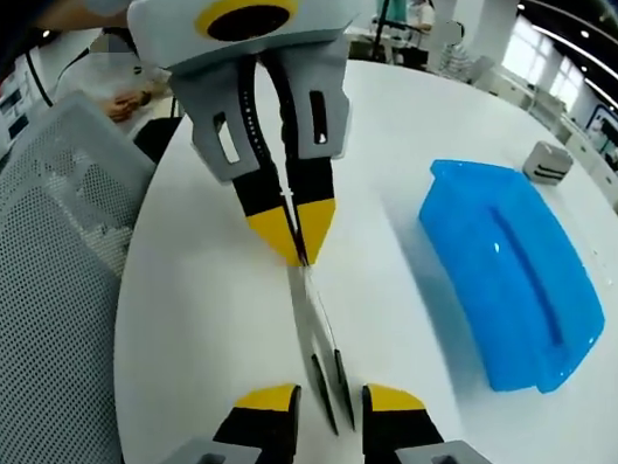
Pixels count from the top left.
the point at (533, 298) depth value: 14 cm
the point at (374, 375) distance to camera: 12 cm
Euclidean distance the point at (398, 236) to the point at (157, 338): 18 cm
